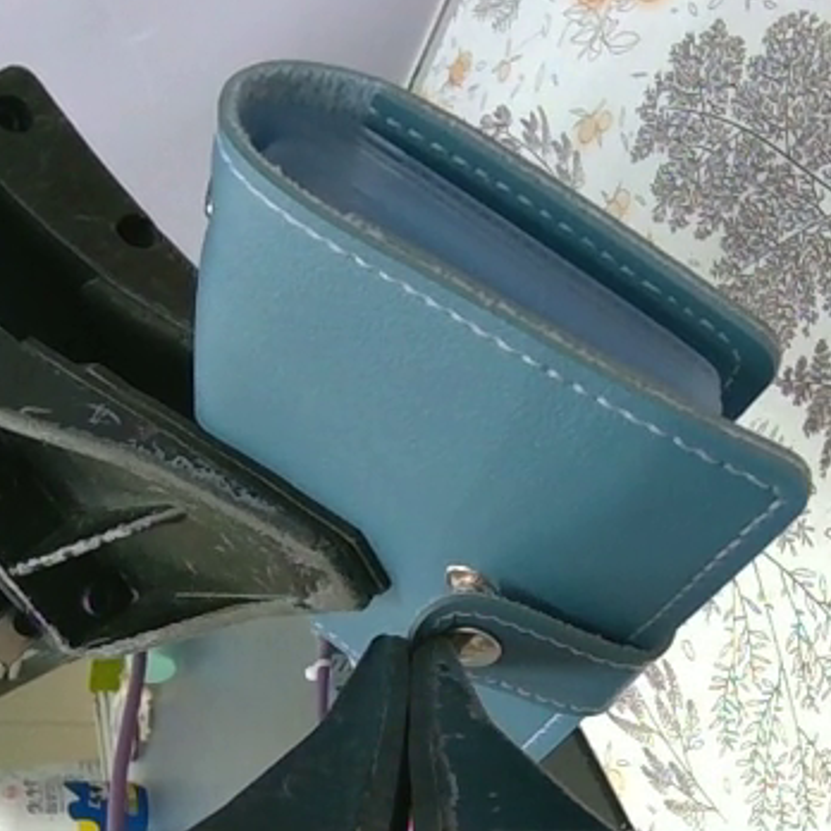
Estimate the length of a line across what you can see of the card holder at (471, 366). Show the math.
Physical size: about 7.5 cm
Edges: (206, 247), (710, 593)
Apparent size = sqrt((710 - 206)^2 + (593 - 247)^2) = 611 px
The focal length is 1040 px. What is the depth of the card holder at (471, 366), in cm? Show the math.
Distance = focal length * physical size / apparent size = 1040 * 7.5 / 611 = 12.8 cm
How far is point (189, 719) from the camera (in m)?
0.788
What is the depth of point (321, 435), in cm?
14.8
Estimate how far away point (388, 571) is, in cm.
16.3
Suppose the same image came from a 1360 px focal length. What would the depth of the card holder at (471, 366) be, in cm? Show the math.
Distance = focal length * physical size / apparent size = 1360 * 7.5 / 611 = 16.7 cm
